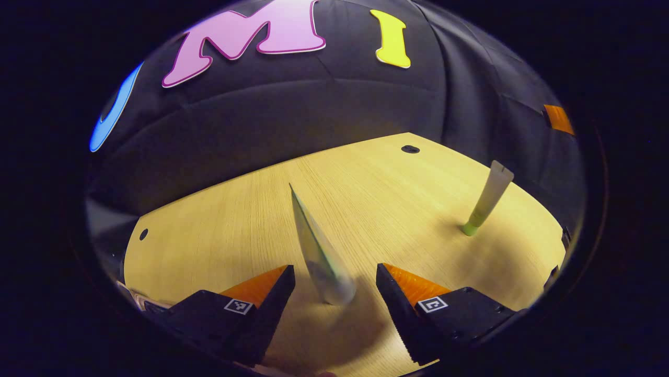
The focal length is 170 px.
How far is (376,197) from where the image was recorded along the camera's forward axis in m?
0.279

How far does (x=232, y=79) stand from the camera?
0.721 feet

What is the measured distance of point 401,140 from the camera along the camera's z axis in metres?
0.475

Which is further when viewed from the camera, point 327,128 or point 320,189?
point 327,128

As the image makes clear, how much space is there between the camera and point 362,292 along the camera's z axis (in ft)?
0.478

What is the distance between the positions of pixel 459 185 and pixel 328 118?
34.8cm

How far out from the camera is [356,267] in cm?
17.4

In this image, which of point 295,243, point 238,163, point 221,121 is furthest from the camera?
point 238,163

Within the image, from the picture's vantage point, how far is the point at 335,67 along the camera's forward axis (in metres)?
0.286

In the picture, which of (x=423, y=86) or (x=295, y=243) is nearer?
(x=295, y=243)

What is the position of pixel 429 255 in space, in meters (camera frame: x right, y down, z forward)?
(0.121, 0.092, 0.171)

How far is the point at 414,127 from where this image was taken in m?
0.512

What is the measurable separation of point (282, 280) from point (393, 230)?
0.162 meters

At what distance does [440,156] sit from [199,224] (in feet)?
2.007

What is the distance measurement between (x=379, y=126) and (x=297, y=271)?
0.469 meters

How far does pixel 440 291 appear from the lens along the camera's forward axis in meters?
0.073

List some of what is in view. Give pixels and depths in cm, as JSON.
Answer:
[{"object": "wooden table", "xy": [219, 230], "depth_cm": 24.0}, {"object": "green cap", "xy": [470, 229], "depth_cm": 17.5}]

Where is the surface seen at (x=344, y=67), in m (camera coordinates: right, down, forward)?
(0.026, -0.331, 0.292)
